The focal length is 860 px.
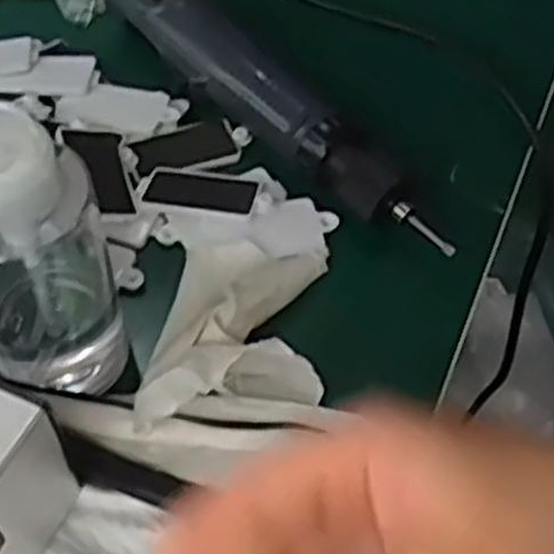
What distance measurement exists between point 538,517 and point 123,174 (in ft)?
0.95

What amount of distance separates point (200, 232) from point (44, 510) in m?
0.16

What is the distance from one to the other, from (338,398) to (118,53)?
238 millimetres

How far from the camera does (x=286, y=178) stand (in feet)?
1.49

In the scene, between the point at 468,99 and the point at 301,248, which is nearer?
the point at 301,248

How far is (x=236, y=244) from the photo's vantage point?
0.43 meters

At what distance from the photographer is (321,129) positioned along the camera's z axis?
0.44 m

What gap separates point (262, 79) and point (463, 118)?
0.12 m

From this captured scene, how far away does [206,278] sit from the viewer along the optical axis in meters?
0.42

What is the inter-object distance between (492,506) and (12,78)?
0.37 metres

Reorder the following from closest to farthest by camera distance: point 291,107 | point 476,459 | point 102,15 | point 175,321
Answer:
point 476,459 → point 175,321 → point 291,107 → point 102,15

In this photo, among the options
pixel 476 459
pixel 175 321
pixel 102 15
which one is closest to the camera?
pixel 476 459

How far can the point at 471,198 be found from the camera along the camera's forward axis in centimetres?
46.2

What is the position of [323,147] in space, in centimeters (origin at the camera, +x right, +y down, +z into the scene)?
(2.4, -6.6, 43.7)

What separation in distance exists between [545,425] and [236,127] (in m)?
0.54

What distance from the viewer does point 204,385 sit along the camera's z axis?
35.8 cm

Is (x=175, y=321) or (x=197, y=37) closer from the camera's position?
(x=175, y=321)

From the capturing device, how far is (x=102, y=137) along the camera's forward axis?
1.530 feet

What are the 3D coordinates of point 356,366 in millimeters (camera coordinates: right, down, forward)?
(42, 47, 447)

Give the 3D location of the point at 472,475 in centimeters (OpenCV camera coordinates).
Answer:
(5.7, 5.8, 25.0)

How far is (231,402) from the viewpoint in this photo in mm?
380

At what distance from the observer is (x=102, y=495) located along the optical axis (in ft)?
1.19
